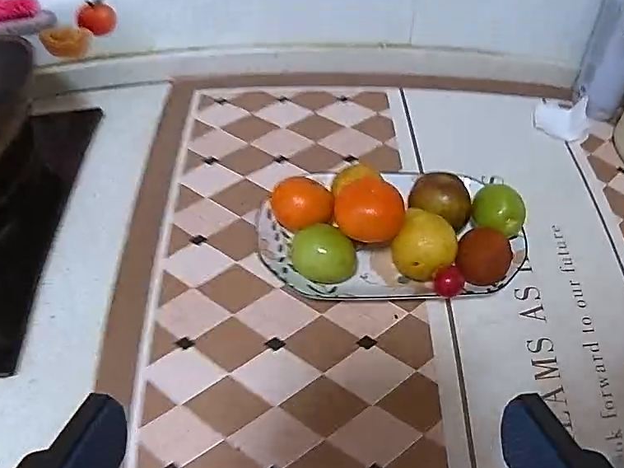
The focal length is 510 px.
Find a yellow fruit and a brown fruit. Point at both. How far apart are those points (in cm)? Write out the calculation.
Yellow fruit: pixel (424, 243), depth ≈ 44.2 cm
Brown fruit: pixel (440, 199), depth ≈ 47.8 cm
Difference across the image ≈ 5.0 cm
Depth difference = 47.8 - 44.2 = 3.6 cm
Straight-line distance = sqrt(difference across the image^2 + depth difference^2) = sqrt(5.0^2 + 3.6^2) = 6.2 cm
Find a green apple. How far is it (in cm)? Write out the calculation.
Position in the image: (323, 251)
Edges: (290, 254), (356, 254)
Span in the image = 356 - 290 = 66 px
Real span ≈ 6.0 cm
Distance = focal length * real span / span in the image = 510 * 6.0 / 66 = 46.4 cm
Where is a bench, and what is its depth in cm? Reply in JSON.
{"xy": [109, 189], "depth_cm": 56.6}
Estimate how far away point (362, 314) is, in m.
0.473
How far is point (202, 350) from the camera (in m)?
0.448
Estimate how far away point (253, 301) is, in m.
0.480
